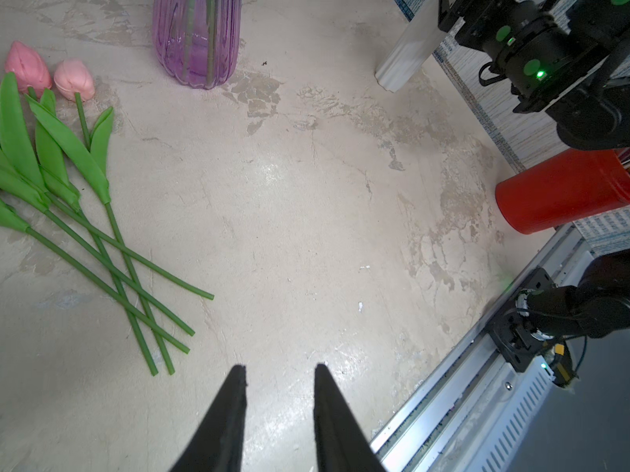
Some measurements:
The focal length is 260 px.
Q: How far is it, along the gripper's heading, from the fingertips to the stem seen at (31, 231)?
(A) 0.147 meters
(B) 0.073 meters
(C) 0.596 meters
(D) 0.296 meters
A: A
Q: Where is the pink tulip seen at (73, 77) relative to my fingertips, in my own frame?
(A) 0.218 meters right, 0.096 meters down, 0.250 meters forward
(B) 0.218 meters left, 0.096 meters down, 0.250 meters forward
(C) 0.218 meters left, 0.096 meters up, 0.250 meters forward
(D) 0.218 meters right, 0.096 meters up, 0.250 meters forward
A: C
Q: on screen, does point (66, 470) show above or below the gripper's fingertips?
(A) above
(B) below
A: B
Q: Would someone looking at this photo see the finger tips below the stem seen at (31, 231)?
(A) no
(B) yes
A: B
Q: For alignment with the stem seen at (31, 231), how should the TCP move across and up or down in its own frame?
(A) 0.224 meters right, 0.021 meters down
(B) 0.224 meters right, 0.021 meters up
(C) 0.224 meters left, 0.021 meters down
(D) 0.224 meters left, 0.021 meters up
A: C
